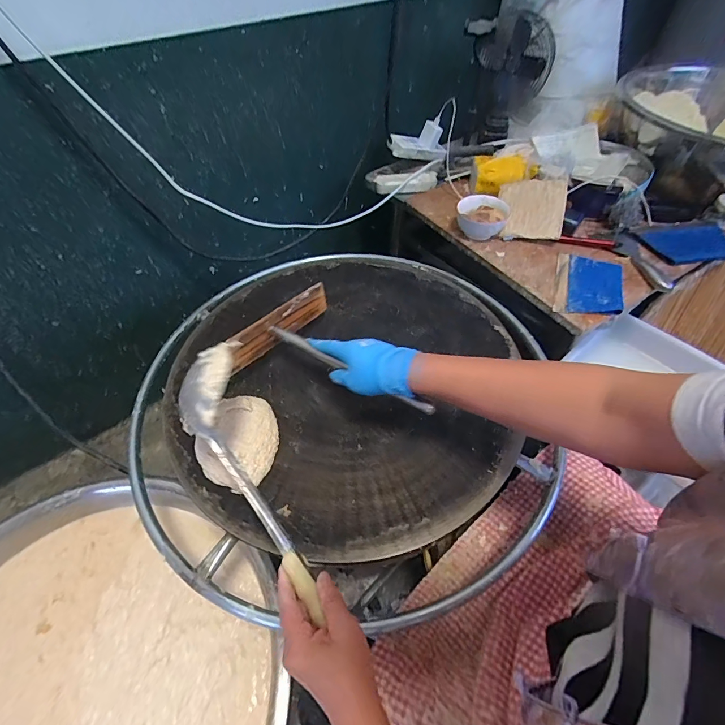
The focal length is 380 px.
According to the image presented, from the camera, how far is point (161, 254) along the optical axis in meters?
1.010

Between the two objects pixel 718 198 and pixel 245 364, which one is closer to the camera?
pixel 245 364

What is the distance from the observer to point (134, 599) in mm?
619

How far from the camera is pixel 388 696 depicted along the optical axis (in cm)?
44.8

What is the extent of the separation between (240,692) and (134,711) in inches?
5.94

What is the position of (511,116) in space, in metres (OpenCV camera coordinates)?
(0.459, -0.759, 1.176)

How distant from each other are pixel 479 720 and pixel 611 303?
2.288ft

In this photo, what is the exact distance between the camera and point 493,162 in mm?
984

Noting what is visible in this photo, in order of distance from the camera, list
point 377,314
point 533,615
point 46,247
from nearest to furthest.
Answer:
point 533,615 → point 377,314 → point 46,247

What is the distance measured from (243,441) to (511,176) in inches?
35.50

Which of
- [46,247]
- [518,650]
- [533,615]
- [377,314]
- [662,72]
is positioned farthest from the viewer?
[662,72]

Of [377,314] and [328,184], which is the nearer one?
[377,314]

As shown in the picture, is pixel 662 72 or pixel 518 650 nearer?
pixel 518 650

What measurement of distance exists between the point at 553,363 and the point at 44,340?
1125 millimetres

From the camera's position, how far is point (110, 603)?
0.620 m

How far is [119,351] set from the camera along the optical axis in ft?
3.592

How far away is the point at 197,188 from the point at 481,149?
0.757 meters

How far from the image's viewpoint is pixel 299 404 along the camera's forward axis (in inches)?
23.72

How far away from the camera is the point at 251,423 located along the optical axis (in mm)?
554

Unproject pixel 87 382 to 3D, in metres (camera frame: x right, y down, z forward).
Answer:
(-0.779, 0.057, 1.080)

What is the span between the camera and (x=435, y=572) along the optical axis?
598mm

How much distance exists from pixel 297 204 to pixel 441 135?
1.590 feet

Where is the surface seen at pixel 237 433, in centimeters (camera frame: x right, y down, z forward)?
(-17.8, 10.1, 54.2)
